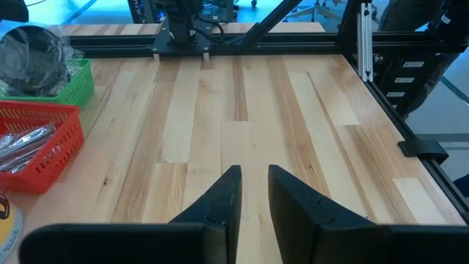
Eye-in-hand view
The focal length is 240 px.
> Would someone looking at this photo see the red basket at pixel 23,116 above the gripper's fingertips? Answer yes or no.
Yes.
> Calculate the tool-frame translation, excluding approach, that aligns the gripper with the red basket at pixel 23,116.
Left: 311 mm, down: 33 mm.
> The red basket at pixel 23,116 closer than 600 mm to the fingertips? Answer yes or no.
Yes.
